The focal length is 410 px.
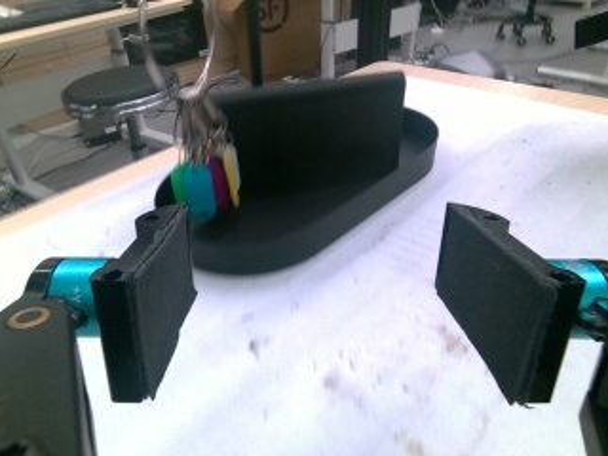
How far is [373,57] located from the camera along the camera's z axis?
4.557ft

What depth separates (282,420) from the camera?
20.8 centimetres

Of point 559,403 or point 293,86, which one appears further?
point 293,86

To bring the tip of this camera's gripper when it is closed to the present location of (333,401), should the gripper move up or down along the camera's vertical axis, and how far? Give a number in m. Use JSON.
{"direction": "down", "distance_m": 0.083}

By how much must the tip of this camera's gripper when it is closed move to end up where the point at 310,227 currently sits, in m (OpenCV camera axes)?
(0.001, -0.008, 0.176)

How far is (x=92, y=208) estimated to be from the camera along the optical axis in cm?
37.3

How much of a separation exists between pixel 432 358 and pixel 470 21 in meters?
3.910

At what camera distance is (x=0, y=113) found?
1.485 m

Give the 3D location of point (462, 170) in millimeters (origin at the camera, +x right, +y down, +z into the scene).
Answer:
(151, -55, 403)

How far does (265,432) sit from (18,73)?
188.5cm

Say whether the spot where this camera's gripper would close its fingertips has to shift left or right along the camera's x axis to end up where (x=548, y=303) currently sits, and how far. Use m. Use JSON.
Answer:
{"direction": "right", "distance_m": 0.039}

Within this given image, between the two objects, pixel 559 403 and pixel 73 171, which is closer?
pixel 559 403

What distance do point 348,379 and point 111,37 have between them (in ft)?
6.144

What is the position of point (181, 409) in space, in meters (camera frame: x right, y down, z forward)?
(-0.065, 0.096, 0.214)

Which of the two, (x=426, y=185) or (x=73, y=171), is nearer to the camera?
(x=426, y=185)

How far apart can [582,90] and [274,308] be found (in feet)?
8.625

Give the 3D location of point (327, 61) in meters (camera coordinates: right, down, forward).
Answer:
(0.126, -0.907, 2.256)

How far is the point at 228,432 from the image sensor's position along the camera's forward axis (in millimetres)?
203

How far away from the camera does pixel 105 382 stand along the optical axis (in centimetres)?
22.7

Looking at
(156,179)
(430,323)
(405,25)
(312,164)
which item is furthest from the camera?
(405,25)

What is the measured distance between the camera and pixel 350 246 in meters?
0.317

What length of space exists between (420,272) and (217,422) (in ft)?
0.543

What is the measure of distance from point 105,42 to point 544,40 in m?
2.941

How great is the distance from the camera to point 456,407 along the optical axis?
0.697ft

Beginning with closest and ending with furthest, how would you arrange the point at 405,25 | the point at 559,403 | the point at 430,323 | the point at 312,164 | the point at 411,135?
the point at 559,403
the point at 430,323
the point at 312,164
the point at 411,135
the point at 405,25

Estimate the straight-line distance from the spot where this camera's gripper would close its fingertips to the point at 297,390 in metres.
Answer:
0.134

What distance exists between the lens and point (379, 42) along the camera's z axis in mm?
1362
